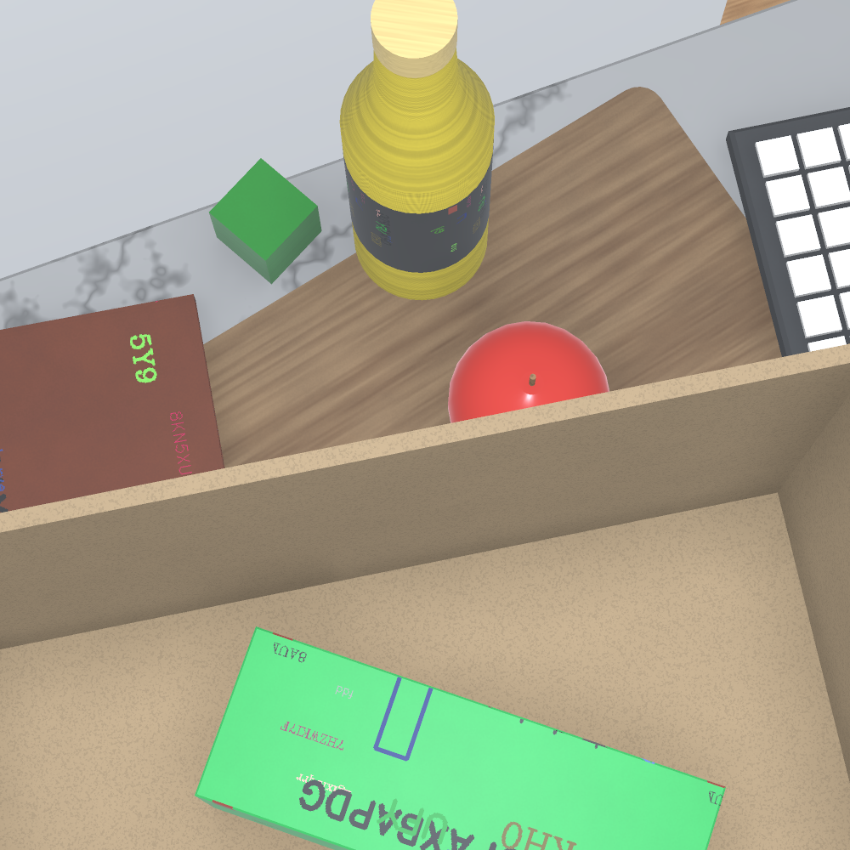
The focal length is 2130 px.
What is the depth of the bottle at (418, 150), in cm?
82.4
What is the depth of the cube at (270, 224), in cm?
97.4
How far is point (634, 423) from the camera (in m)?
0.735
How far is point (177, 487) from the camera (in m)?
0.704
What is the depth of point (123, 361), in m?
0.933
